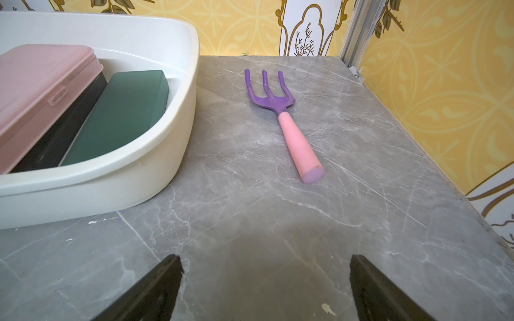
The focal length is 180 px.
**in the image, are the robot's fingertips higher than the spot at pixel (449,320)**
yes

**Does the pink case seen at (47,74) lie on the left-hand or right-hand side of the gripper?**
left

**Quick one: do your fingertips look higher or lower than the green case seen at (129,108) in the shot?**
lower

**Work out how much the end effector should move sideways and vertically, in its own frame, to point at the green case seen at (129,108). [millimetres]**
left by 160 mm, then up by 44 mm

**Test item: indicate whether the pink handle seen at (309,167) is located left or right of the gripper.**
right

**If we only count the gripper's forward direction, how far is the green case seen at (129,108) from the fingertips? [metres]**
0.156 m

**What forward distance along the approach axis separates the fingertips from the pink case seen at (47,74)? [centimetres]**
15.1 cm

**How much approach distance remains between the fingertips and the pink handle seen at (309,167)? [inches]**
4.2 in

